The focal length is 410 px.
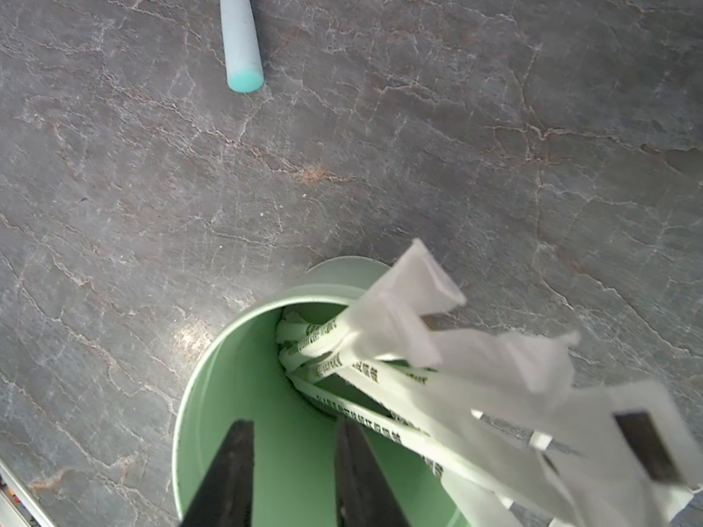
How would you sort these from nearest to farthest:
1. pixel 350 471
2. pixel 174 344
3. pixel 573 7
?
pixel 350 471 → pixel 573 7 → pixel 174 344

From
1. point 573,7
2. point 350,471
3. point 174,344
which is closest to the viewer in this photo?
point 350,471

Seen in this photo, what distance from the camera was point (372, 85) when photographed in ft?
0.925

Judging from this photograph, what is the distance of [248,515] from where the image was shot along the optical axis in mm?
89

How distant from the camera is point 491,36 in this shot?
274 mm

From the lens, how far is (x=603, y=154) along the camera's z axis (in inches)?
10.86

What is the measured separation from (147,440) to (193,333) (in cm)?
8.8

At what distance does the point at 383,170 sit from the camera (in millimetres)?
286

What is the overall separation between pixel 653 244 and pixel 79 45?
433 millimetres

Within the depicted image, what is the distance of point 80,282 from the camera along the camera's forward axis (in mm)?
310

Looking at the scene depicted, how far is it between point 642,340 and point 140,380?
34.2 cm

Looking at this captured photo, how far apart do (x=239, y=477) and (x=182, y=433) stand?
0.269 feet

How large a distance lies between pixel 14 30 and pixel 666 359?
53.2cm

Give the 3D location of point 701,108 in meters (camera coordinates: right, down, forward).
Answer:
(0.205, -0.088, 0.270)

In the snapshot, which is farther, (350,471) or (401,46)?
(401,46)

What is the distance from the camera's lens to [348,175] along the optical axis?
28.8cm

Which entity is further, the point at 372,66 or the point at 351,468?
the point at 372,66

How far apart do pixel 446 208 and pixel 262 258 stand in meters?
0.132

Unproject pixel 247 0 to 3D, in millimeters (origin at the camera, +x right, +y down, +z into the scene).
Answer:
(-74, -175, 269)

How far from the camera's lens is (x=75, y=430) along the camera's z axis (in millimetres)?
320

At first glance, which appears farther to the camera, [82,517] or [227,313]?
[82,517]

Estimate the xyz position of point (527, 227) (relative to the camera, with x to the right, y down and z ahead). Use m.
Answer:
(0.110, -0.023, 0.283)

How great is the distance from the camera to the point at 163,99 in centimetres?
29.3
